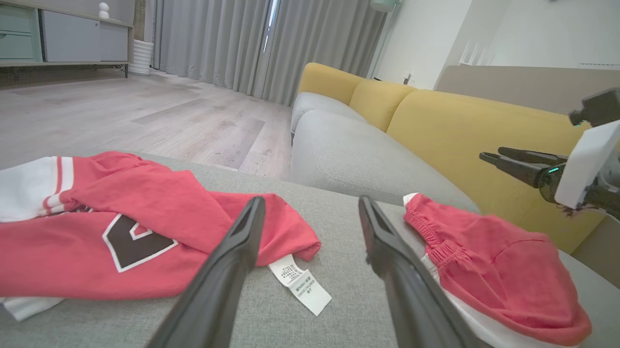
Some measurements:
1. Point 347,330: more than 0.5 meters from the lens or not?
no
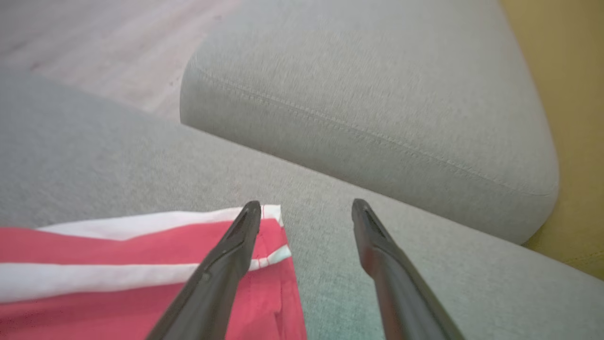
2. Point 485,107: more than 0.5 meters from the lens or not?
no
